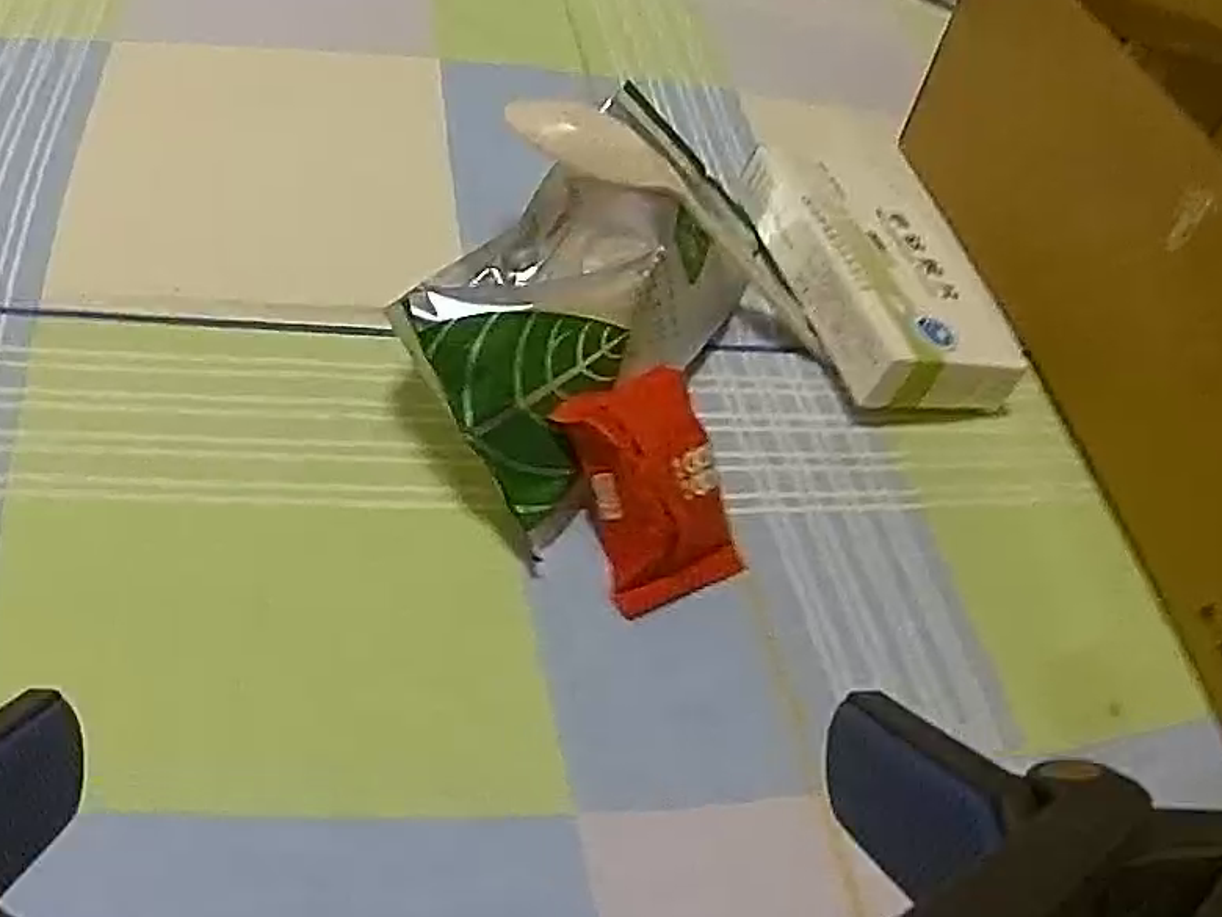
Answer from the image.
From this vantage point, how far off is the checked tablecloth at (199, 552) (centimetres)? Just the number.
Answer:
30.1
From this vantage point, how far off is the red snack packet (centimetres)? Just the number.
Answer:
31.0
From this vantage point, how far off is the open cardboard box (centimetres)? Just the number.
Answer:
32.6
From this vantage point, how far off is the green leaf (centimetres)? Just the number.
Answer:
32.0
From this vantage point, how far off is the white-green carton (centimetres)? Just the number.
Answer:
38.3
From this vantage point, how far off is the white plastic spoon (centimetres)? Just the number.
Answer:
36.4
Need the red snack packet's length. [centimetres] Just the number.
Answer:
6.3
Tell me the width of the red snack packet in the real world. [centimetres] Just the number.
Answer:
3.7
